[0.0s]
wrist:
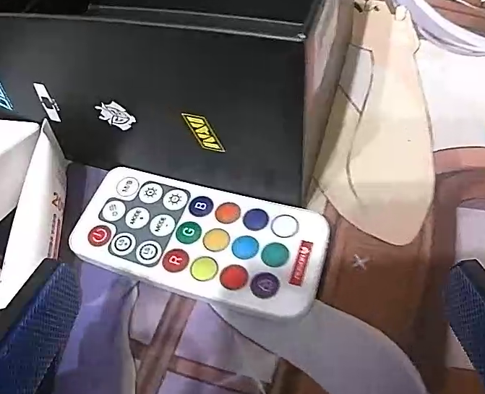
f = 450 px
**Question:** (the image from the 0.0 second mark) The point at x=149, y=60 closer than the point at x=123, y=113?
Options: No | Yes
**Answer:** Yes

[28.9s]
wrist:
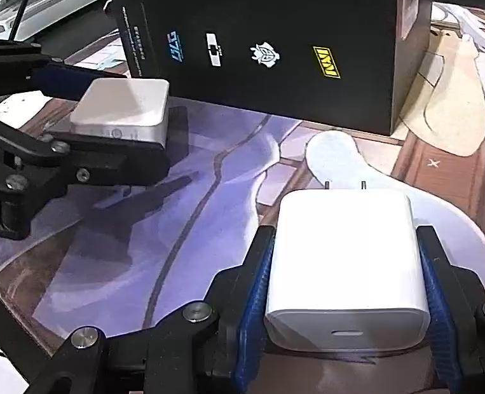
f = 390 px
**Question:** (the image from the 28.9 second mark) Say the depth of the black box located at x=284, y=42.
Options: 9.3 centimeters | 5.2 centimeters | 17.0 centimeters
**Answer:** 17.0 centimeters

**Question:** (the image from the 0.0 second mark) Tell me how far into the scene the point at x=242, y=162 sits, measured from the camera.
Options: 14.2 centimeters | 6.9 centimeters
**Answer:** 14.2 centimeters

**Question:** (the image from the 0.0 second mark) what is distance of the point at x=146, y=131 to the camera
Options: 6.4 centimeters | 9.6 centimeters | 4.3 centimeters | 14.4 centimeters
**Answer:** 14.4 centimeters

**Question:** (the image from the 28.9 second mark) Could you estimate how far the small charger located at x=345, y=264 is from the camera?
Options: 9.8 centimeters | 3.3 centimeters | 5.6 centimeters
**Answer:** 9.8 centimeters

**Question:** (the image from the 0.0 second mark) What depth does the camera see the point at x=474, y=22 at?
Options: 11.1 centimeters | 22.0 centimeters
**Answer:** 22.0 centimeters

